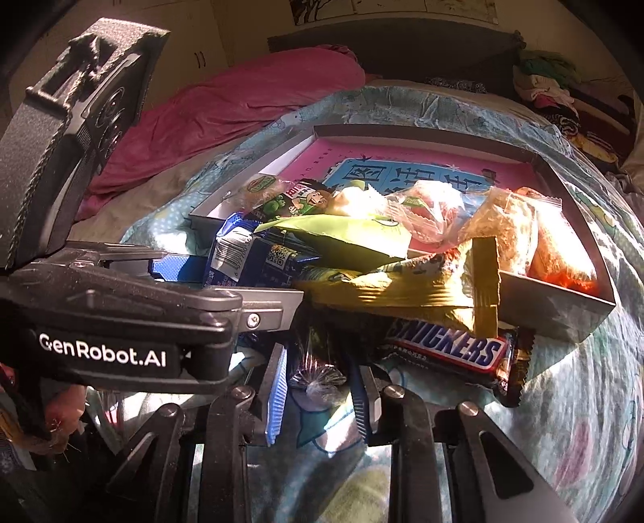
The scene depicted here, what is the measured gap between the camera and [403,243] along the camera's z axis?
108 mm

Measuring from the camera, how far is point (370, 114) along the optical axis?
0.41 m

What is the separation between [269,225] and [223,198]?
0.370 ft

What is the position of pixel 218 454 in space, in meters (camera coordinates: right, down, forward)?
(-0.026, 0.045, 0.049)

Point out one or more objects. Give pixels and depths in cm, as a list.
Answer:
- small dark foil-wrapped sweet (318, 383): 10.5 cm
- red quilt (224, 117): 49.5 cm

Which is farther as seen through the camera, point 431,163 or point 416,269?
point 431,163

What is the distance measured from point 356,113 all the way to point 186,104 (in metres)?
0.46

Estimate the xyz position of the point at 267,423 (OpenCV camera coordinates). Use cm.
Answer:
(-1.6, 4.4, 6.7)

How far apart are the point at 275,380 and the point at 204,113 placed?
663 mm

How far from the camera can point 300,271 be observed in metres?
0.12

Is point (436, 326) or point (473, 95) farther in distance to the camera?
point (473, 95)

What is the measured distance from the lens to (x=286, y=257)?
11.9 centimetres

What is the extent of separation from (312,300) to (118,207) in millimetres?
531

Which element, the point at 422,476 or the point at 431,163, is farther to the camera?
the point at 431,163

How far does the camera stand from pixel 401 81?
1171 mm

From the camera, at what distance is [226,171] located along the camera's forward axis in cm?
29.1

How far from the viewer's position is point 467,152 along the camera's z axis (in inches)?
8.90

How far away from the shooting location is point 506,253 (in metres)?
0.10
